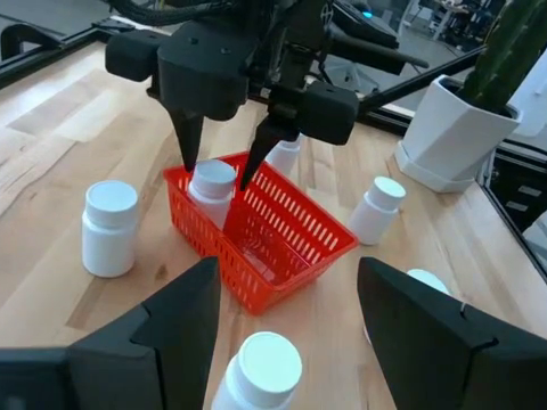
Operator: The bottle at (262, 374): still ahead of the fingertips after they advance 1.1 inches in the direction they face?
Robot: Yes
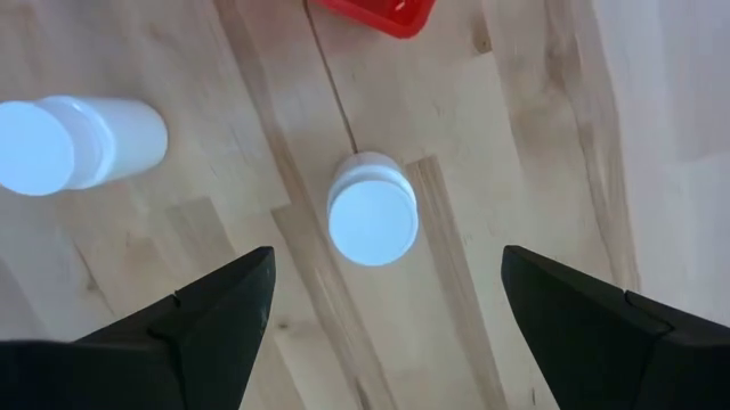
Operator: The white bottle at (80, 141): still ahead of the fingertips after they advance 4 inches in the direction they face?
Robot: No
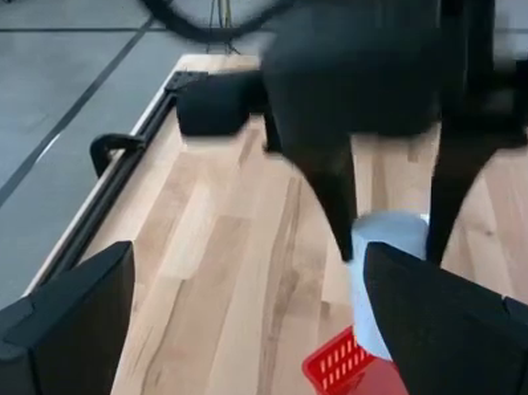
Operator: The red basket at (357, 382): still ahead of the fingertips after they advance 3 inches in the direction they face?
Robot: Yes
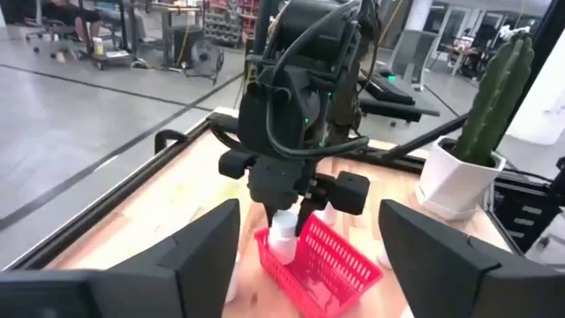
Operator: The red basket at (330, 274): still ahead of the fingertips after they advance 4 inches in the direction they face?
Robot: Yes
